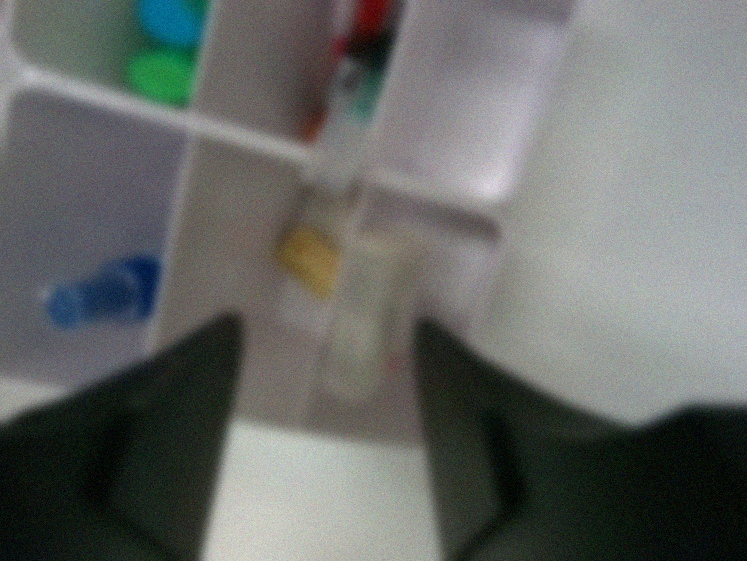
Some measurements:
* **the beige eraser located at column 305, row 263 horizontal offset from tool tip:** left by 1.3 cm
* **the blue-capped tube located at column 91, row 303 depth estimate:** 14.9 cm
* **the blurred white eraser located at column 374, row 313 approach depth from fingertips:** 1.4 cm
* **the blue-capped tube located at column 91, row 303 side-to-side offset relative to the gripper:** left by 7.3 cm
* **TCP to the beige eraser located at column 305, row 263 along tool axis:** 7.0 cm
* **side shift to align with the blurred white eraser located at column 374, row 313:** right by 1.6 cm
